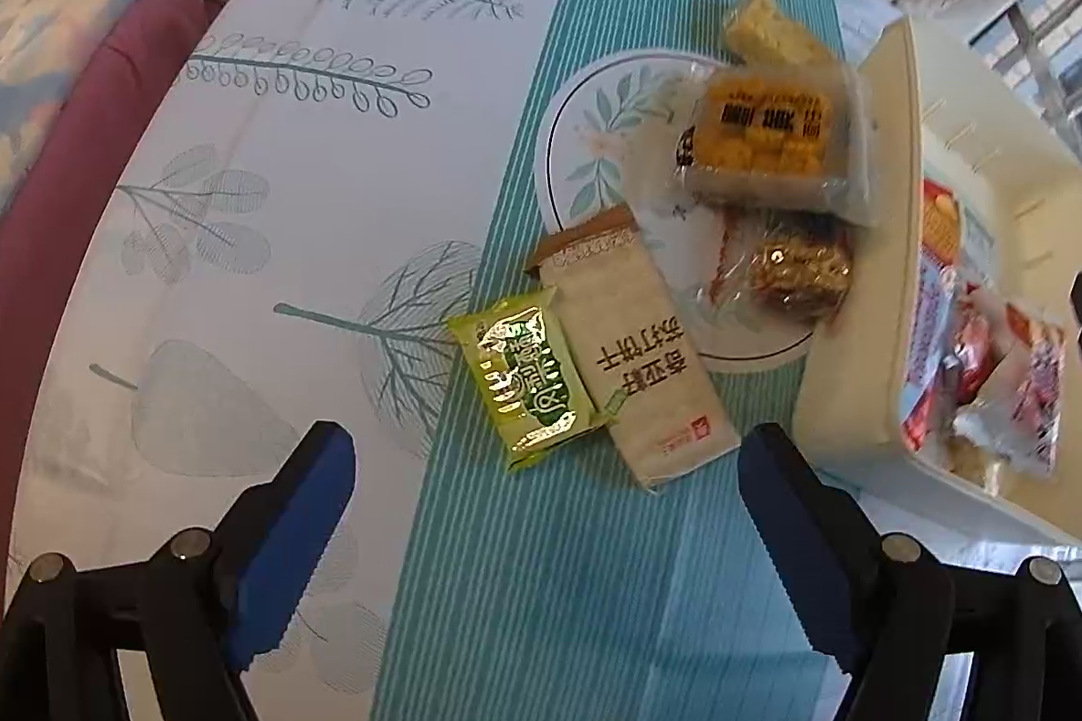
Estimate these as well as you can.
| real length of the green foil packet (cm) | 6.7 |
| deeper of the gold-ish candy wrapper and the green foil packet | gold-ish candy wrapper |
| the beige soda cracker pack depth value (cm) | 25.3 |
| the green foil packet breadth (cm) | 4.3 |
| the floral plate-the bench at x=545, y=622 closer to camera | bench |
